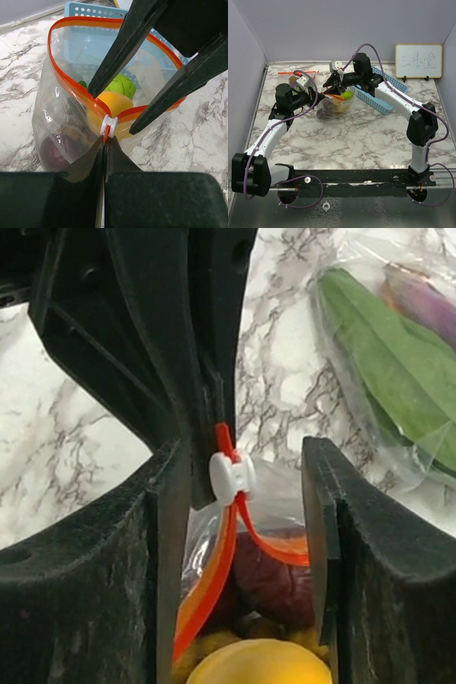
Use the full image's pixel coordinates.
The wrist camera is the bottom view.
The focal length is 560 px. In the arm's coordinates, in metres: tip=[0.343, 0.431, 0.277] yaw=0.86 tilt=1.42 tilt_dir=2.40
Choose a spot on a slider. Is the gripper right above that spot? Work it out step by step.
Slider: pixel (229, 478)
Going straight down, the gripper lands at: (235, 474)
Offset right in the image ≈ -0.002 m
Offset up in the image ≈ -0.001 m
Image right, in the arm's axes = (cos(yaw), sin(yaw)) = (cos(0.86), sin(0.86)) = (0.652, 0.758)
Image up, in the arm's axes = (-sin(yaw), cos(yaw)) = (-0.758, 0.652)
Move = offset right × image right + offset up × image up = -0.002 × (0.652, 0.758) + (-0.001) × (-0.758, 0.652) = (-0.001, -0.002) m
New position = tip + move = (0.343, 0.431) + (-0.001, -0.002) = (0.342, 0.429) m
Distance to move = √((-0.001)² + (-0.002)²) = 0.002 m
Lined up (within 0.02 m)? 0.002 < 0.02, so yes
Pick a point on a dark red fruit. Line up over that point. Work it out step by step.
Dark red fruit: pixel (283, 582)
Going straight down, the gripper lands at: (235, 474)
Offset right in the image ≈ 0.055 m
Offset up in the image ≈ 0.004 m
Image right, in the arm's axes = (cos(yaw), sin(yaw)) = (cos(0.86), sin(0.86)) = (0.652, 0.758)
Image up, in the arm's axes = (-sin(yaw), cos(yaw)) = (-0.758, 0.652)
Move = offset right × image right + offset up × image up = 0.055 × (0.652, 0.758) + 0.004 × (-0.758, 0.652) = (0.033, 0.044) m
New position = tip + move = (0.343, 0.431) + (0.033, 0.044) = (0.376, 0.475) m
Distance to move = √(0.033² + 0.044²) = 0.055 m
Lined up before the move (within 0.02 m)? 0.055 ≥ 0.02, so no
